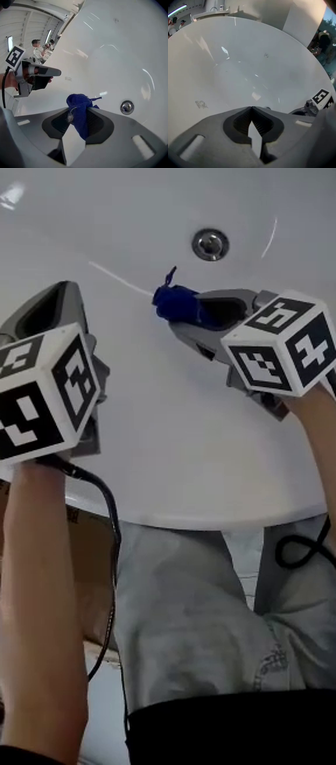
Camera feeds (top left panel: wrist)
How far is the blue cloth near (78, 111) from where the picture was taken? Maybe 91 mm.
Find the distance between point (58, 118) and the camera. 63 mm, roughly.
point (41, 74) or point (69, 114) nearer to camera Closer: point (69, 114)
